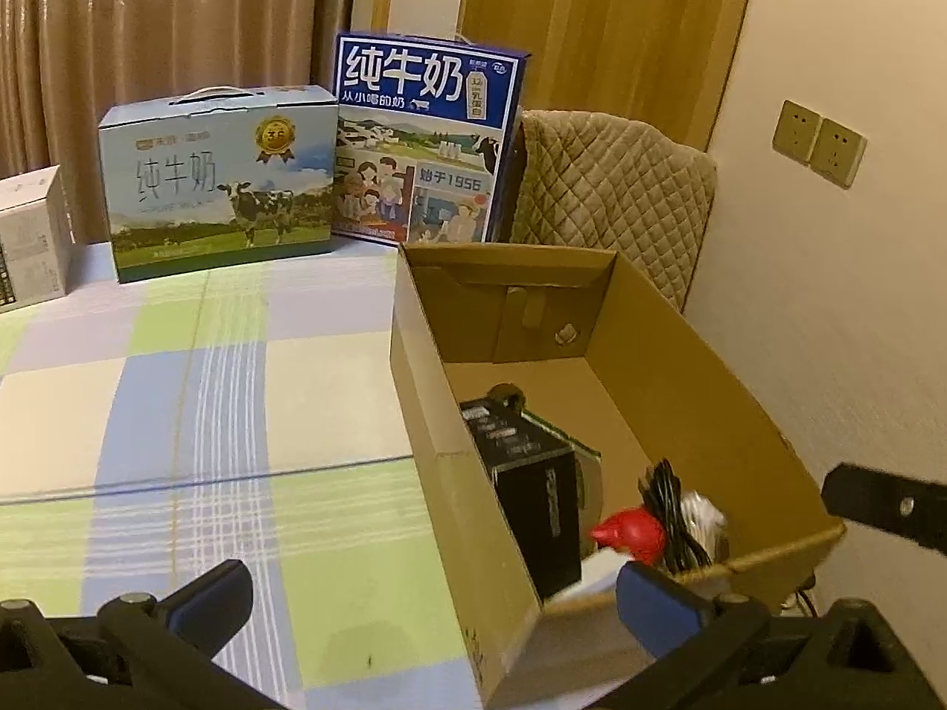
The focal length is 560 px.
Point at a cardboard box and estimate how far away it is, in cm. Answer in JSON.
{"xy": [220, 175], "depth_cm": 54.4}
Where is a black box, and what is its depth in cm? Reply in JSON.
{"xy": [531, 464], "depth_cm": 25.9}
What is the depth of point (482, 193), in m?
0.63
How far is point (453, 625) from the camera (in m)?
0.34
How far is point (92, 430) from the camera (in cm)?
41.8
